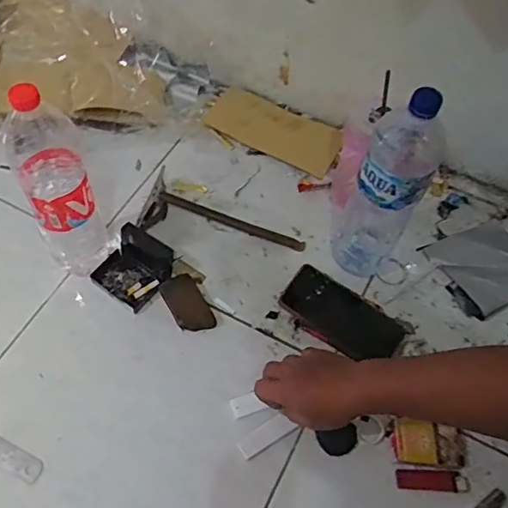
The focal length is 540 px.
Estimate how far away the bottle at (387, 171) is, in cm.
71.0
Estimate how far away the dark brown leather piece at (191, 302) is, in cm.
78.7
